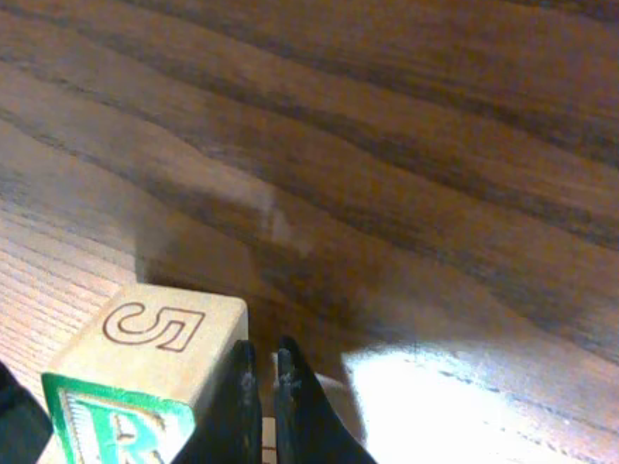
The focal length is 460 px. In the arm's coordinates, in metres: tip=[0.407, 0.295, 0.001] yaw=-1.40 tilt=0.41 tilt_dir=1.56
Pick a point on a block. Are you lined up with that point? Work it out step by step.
Block: pixel (130, 385)
Going straight down, the gripper lands at: (265, 354)
Offset right in the image ≈ -0.013 m
Offset up in the image ≈ 0.010 m, ignoring height (the point only appears below the landing spot because of the viewpoint)
Image right, in the arm's axes = (cos(yaw), sin(yaw)) = (cos(-1.40), sin(-1.40)) = (0.170, -0.985)
Image up, in the arm's axes = (-sin(yaw), cos(yaw)) = (0.985, 0.170)
Move = offset right × image right + offset up × image up = -0.013 × (0.170, -0.985) + 0.010 × (0.985, 0.170) = (0.008, 0.015) m
Target = tip + move = (0.407, 0.295) + (0.008, 0.015) = (0.415, 0.310) m
Distance to move = √(0.008² + 0.015²) = 0.017 m
Lined up (within 0.02 m)? 0.017 < 0.02, so yes
